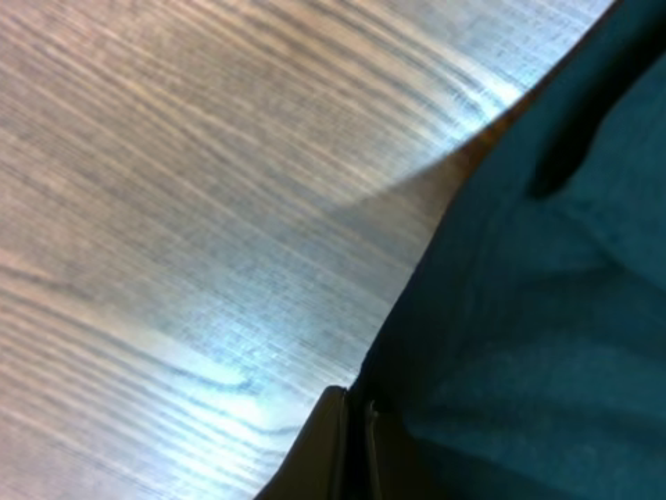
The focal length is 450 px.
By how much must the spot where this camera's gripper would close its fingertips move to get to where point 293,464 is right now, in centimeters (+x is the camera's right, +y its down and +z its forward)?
(-1.0, -0.4, -3.2)

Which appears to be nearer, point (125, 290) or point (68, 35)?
point (68, 35)

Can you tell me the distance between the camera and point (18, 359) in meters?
0.218

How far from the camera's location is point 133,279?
20.1cm

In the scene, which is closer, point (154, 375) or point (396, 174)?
point (396, 174)

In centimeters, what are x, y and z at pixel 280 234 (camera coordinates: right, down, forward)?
(-2.1, -0.7, 18.8)

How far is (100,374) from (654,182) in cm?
25.8

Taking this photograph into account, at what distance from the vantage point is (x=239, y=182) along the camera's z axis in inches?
7.26

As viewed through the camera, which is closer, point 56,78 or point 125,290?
point 56,78

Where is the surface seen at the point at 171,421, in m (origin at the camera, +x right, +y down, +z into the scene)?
(-0.077, 0.081, 0.218)

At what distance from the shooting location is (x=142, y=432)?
0.727 feet

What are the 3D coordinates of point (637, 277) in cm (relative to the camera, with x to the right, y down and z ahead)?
(13.5, 1.2, 19.0)

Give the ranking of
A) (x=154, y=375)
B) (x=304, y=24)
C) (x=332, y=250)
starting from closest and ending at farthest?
(x=304, y=24), (x=332, y=250), (x=154, y=375)

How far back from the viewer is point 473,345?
0.198 meters

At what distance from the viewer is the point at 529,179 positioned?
17.6 cm

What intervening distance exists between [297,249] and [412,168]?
57mm

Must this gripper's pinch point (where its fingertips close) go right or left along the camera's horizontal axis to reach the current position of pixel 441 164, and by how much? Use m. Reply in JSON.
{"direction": "right", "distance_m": 0.038}

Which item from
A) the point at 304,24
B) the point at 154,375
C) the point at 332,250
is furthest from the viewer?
the point at 154,375

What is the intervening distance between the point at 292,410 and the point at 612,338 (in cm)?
15.0

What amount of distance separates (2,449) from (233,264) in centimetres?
15.9

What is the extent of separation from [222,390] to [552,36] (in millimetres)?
200

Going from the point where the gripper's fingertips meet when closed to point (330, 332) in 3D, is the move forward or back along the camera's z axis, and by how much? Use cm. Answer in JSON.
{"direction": "forward", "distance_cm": 10.2}

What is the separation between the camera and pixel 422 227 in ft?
0.594

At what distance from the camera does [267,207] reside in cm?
18.6

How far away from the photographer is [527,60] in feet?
0.526

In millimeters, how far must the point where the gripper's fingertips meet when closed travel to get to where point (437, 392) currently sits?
121

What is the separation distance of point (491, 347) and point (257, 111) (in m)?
0.141
